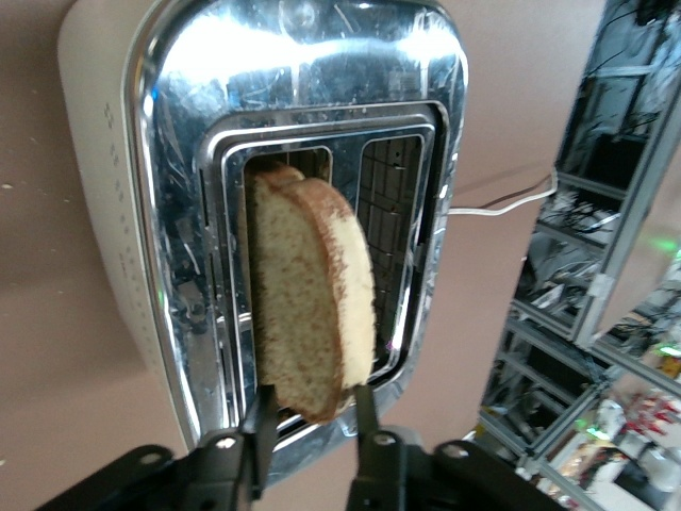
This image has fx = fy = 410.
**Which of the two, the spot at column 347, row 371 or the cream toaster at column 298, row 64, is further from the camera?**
It's the spot at column 347, row 371.

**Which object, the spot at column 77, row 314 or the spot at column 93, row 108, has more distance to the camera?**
The spot at column 77, row 314 is farther.

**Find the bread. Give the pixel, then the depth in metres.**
column 310, row 310, 0.157 meters

